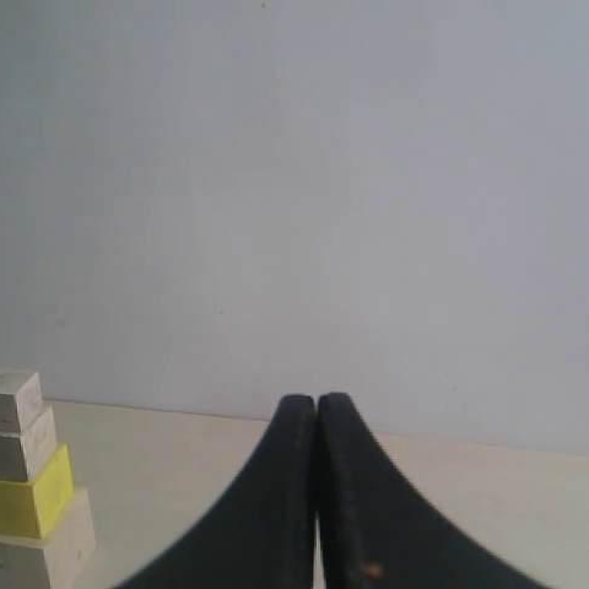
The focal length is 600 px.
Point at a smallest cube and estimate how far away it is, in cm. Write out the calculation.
Position in the image: (6, 399)
Edge pixels: (6, 369), (6, 431)
Size in pixels = 431 − 369 = 62 px
True size ≈ 5.2 cm
Depth = focal length × true size / size in pixels = 600 × 5.2 / 62 = 50.3 cm
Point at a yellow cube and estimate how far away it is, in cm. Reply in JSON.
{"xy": [25, 509], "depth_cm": 53.9}
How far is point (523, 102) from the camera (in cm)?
63.1
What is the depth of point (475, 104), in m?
0.640
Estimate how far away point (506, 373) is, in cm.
75.0
